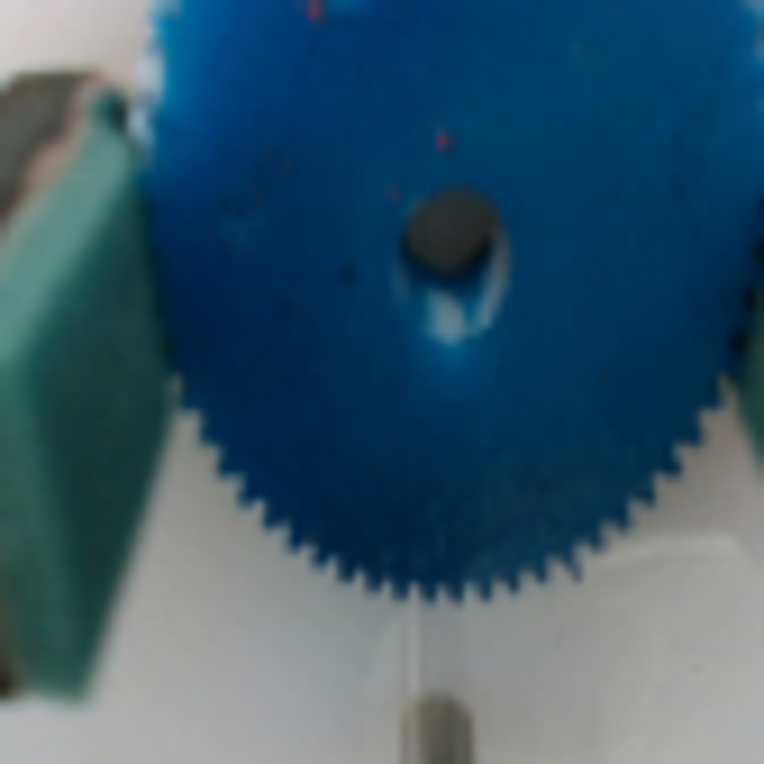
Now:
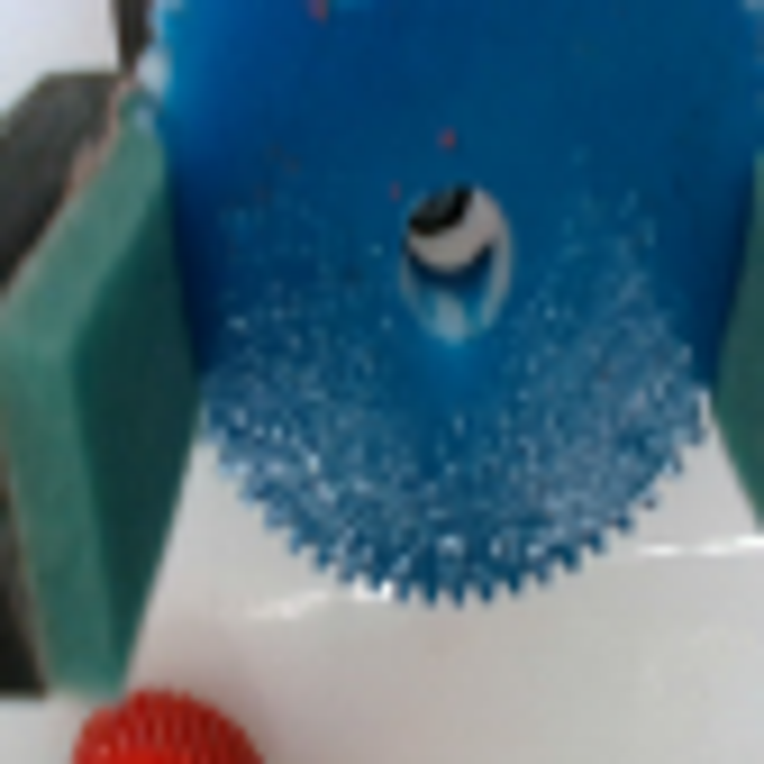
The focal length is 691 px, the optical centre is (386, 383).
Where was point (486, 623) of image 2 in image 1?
out of view
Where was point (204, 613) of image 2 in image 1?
out of view
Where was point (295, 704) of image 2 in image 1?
out of view
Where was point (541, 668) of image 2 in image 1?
out of view
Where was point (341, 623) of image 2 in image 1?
out of view
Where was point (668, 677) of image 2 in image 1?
out of view
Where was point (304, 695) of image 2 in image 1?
out of view
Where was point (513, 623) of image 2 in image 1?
out of view
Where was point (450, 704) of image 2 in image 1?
out of view
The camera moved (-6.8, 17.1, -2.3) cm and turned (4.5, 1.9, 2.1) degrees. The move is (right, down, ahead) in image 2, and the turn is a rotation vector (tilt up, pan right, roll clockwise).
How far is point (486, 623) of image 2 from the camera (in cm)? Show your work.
In image 1: out of view, so can't triangulate
Depth ≈ 34.7 cm
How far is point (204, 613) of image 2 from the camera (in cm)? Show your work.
In image 1: out of view, so can't triangulate
Depth ≈ 34.7 cm
